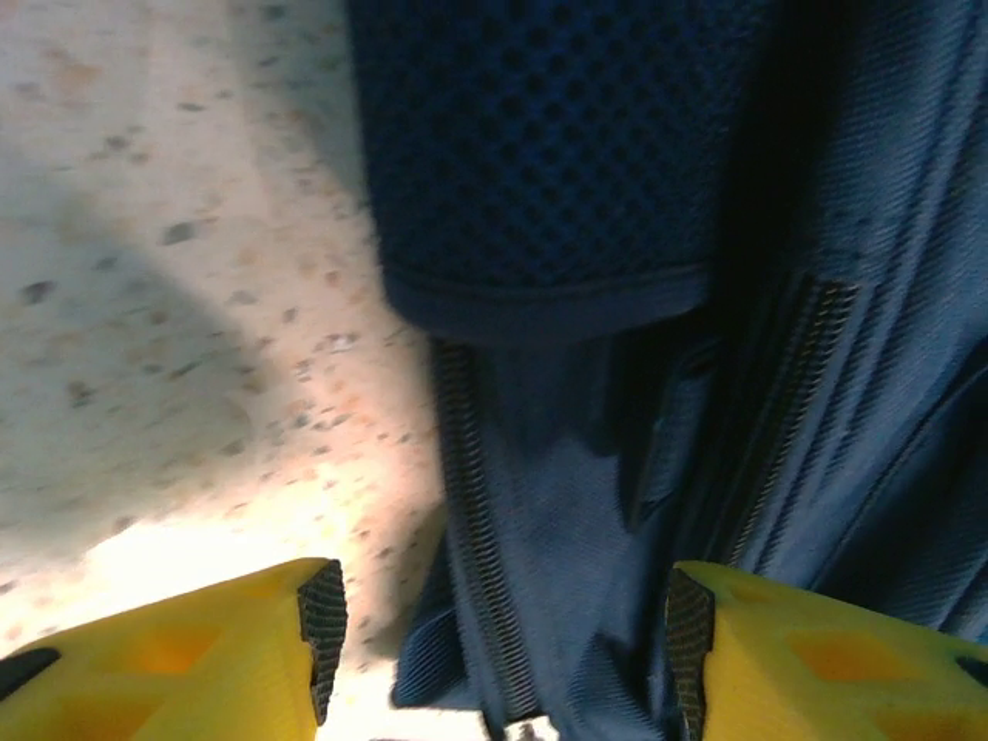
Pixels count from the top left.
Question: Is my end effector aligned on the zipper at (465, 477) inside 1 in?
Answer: Yes

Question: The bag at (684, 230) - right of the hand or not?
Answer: Yes

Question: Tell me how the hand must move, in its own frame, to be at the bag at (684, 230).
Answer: Right 0.9 in, then up 2.1 in, then forward 0.5 in

